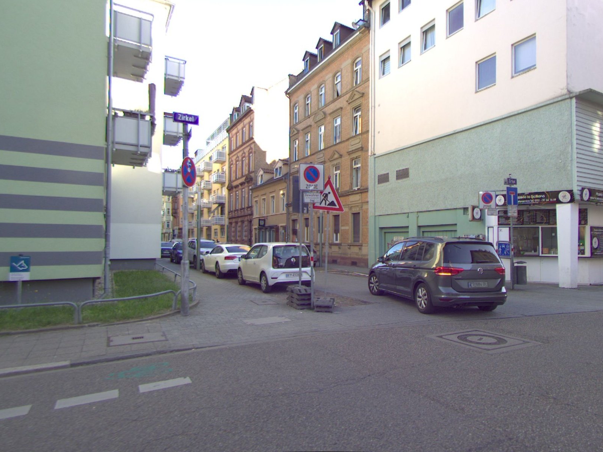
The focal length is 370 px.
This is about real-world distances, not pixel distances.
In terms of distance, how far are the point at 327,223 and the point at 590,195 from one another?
53.7 ft

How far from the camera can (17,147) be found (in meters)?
7.91

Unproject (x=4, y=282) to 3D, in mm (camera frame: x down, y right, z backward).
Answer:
(1108, -6012, -7967)

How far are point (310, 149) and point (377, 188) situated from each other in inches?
361

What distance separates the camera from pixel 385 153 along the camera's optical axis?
20.6 meters

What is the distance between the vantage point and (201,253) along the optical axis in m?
20.6

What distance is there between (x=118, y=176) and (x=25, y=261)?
10.5 m

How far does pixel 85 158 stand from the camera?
8481mm

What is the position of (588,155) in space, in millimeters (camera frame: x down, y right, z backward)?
(-2378, 10063, -12359)

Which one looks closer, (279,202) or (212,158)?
(279,202)

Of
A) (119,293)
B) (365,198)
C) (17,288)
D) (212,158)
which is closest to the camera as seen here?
(17,288)

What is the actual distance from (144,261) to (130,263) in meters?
0.59

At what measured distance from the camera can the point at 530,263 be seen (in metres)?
13.9

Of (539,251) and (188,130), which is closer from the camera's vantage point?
(188,130)

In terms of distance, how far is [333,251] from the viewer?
84.0 feet

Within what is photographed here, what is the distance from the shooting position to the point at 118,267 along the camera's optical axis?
1734 centimetres

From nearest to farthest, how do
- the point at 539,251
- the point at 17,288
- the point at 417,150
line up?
the point at 17,288 < the point at 539,251 < the point at 417,150

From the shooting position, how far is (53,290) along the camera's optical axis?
8.32 m

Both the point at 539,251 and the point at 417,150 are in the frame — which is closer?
the point at 539,251

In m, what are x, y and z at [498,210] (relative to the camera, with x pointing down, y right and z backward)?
(-0.60, 7.94, -14.46)

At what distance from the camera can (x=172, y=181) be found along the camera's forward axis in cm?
1924

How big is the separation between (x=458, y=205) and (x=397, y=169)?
4592 millimetres

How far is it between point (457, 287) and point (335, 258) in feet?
59.2
